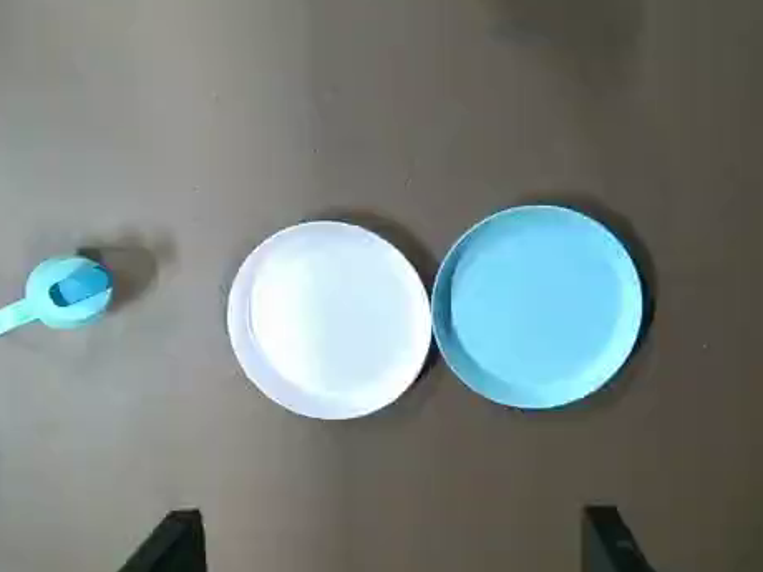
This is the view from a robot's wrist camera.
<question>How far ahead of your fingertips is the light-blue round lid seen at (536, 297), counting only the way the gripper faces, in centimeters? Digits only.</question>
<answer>42.1</answer>
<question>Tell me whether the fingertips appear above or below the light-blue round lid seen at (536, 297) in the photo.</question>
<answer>below</answer>
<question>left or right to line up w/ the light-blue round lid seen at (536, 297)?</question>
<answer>right</answer>
